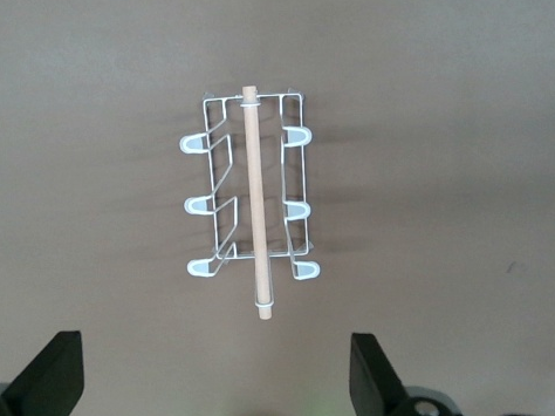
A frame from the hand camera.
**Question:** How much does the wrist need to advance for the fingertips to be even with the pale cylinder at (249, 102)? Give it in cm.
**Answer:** 29.4

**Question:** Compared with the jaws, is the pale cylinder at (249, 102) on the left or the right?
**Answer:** right

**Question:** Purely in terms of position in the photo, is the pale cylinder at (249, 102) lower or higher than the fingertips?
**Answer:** higher

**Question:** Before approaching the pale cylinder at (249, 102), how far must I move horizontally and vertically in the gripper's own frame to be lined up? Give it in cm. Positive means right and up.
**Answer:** 1.5, 12.2

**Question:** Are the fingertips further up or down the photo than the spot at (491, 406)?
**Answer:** up

